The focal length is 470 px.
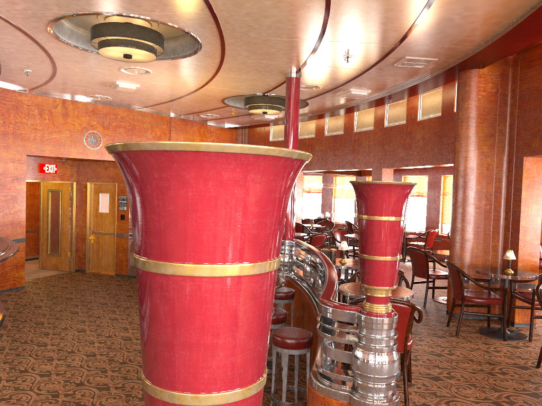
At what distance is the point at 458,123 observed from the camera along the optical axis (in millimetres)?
6038

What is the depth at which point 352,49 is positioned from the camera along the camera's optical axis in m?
5.41

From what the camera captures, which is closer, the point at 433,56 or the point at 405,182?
the point at 405,182

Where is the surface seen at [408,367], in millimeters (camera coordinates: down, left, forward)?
(1307, -1133, 3873)

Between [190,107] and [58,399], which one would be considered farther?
[190,107]

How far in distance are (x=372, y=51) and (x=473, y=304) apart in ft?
11.1

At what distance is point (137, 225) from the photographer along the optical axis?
82cm

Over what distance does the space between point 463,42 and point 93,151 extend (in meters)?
7.10

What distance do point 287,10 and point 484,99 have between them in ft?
9.85

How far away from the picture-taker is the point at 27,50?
589cm

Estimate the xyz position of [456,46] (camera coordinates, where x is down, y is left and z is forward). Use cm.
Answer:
(-180, -204, 516)

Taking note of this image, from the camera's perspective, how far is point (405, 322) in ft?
11.2

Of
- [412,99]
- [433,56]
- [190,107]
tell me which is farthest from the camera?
[190,107]

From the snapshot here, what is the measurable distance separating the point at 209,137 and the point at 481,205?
7483 mm

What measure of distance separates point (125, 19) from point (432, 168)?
8.55 meters

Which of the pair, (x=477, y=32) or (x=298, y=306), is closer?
(x=477, y=32)

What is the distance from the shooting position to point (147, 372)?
85 cm

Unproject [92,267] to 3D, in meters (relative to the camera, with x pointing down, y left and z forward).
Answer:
(1.29, 3.95, 10.40)

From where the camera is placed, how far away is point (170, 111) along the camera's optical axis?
10.3 m

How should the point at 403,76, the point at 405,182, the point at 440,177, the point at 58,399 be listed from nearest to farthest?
the point at 405,182 < the point at 58,399 < the point at 403,76 < the point at 440,177

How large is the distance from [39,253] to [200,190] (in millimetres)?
11117

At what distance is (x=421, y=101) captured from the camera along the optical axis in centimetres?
812

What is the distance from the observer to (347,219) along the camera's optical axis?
13.2 metres
